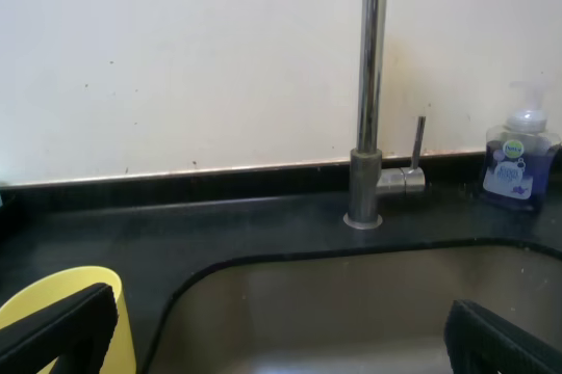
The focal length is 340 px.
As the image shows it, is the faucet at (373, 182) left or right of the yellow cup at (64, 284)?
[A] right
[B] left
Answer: [A] right
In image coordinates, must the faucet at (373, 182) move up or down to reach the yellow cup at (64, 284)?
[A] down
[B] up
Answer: [A] down
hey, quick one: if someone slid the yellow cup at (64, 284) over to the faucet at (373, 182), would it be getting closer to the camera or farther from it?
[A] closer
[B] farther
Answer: [B] farther
